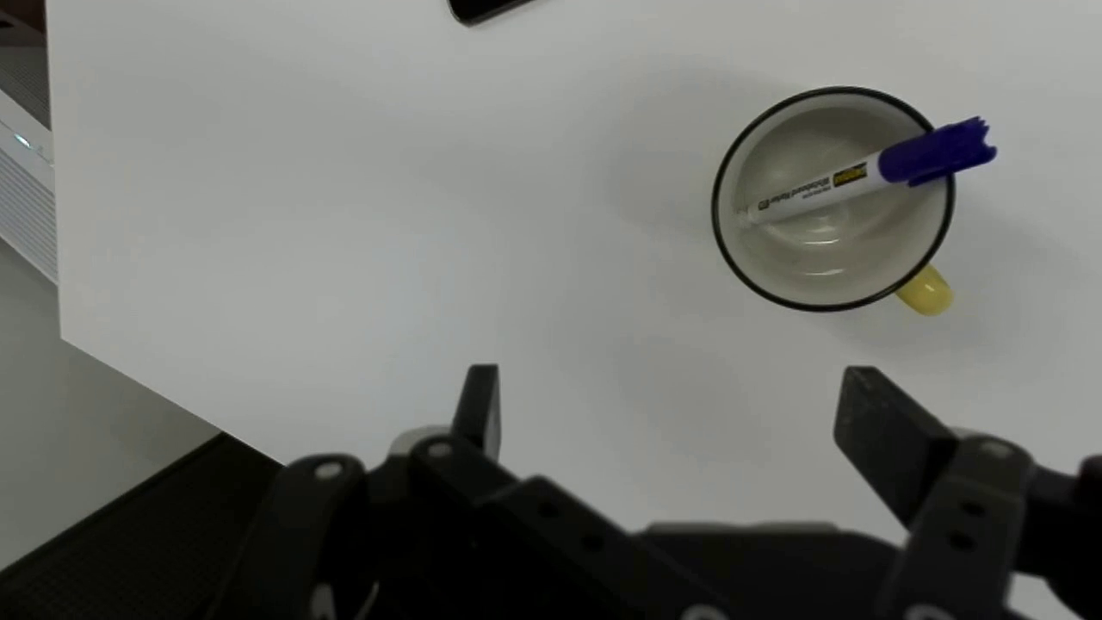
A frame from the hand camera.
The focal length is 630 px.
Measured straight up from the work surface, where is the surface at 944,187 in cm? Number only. 8.3
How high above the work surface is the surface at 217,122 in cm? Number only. 0.0
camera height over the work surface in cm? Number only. 38.1
